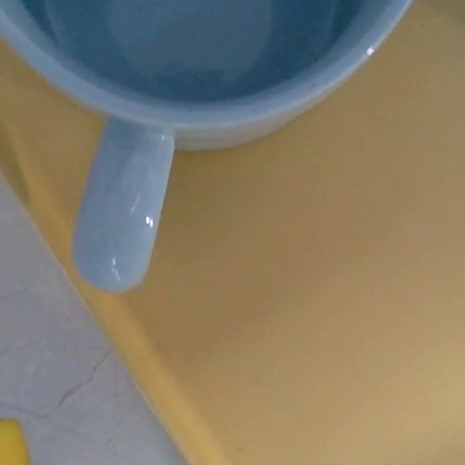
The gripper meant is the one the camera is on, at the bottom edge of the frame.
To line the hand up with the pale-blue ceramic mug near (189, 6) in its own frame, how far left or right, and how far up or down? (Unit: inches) left by 0.8, then up by 2.5
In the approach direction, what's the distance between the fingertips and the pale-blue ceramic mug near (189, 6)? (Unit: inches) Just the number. 4.9
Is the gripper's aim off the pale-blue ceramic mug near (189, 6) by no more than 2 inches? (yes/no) no
